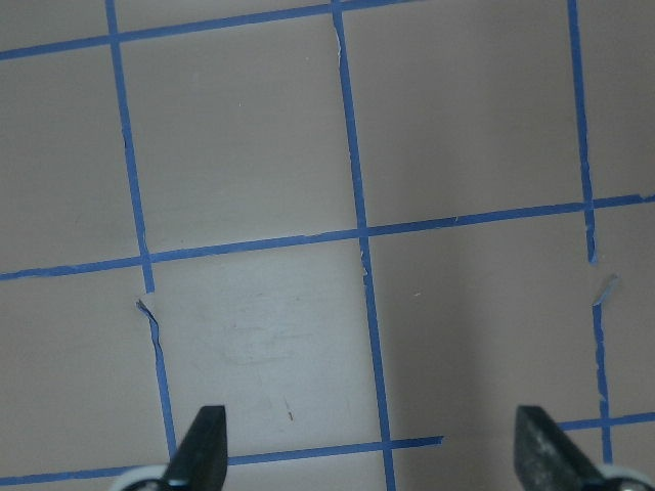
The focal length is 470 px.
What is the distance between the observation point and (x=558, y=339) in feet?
1.690

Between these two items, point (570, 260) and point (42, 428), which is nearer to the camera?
point (570, 260)

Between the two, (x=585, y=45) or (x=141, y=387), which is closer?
(x=585, y=45)

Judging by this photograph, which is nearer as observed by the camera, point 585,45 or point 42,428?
point 585,45

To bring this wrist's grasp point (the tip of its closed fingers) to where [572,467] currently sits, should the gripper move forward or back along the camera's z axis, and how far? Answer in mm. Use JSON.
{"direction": "back", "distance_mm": 49}

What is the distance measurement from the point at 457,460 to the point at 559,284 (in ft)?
0.738

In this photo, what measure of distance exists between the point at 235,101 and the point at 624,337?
0.491 metres

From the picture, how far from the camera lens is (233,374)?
0.530 meters

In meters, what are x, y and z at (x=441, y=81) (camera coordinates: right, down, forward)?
(0.115, -0.172, 0.498)

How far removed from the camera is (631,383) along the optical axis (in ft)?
1.693

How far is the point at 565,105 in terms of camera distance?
49.6 cm

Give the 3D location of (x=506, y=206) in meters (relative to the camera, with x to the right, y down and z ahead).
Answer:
(0.186, -0.041, 0.506)

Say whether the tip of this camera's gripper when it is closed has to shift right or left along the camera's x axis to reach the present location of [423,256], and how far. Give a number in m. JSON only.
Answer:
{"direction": "right", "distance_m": 0.087}

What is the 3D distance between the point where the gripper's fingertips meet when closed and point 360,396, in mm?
383

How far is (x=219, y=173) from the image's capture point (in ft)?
1.679

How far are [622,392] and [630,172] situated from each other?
0.239m

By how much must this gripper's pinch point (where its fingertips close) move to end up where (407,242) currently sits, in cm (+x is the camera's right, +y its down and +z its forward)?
(7.0, -6.0, 35.1)

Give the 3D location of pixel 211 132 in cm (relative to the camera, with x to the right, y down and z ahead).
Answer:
(-13.0, -12.1, 50.9)

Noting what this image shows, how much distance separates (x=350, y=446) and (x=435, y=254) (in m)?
0.236

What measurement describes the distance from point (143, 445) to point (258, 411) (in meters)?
0.139

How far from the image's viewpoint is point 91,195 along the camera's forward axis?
518 millimetres

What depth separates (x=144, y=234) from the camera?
52.0cm

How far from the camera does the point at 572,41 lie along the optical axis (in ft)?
1.609

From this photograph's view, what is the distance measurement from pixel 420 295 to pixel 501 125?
200 mm

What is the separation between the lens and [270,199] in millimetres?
512
